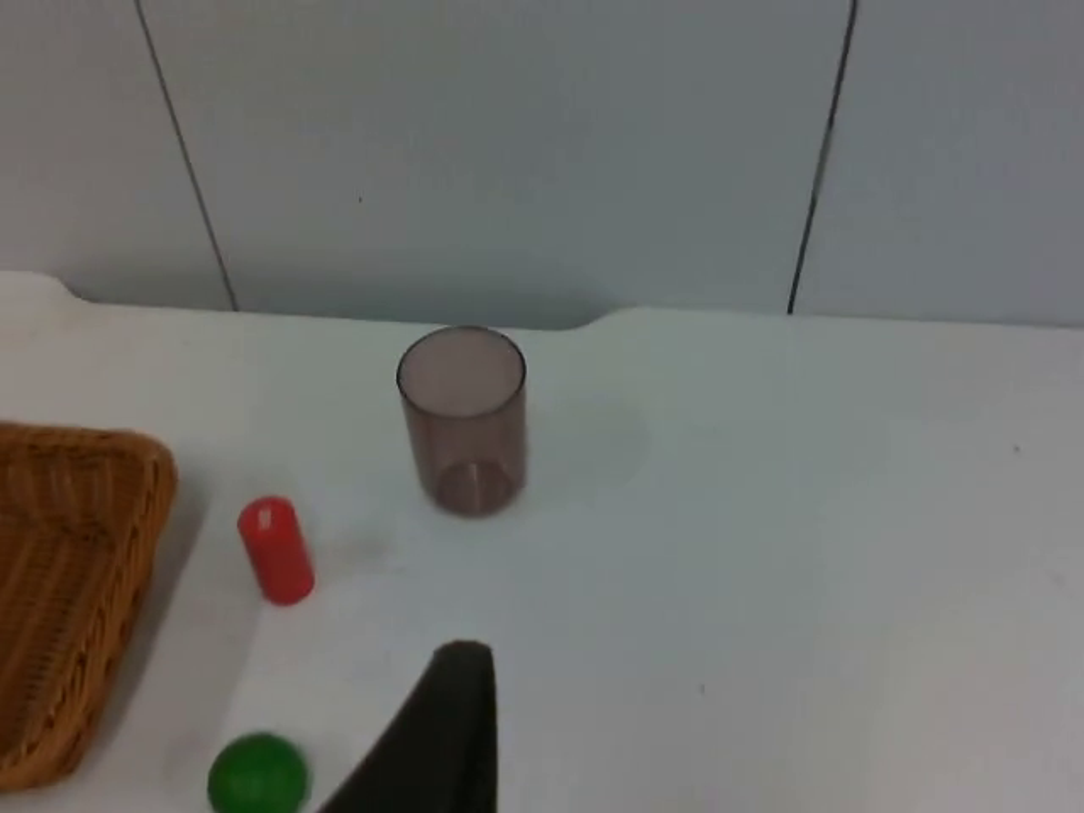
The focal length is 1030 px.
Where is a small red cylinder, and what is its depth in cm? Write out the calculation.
Position in the image: (268, 525)
Edges: (250, 560), (303, 542)
Size in the image = sqrt((303 - 250)^2 + (560 - 542)^2) = 56 px
Physical size: about 2.8 cm
Depth = focal length * physical size / size in the image = 1030 * 2.8 / 56 = 51.5 cm
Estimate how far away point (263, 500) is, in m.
0.540
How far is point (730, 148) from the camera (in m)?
0.624
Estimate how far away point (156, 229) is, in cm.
72.5
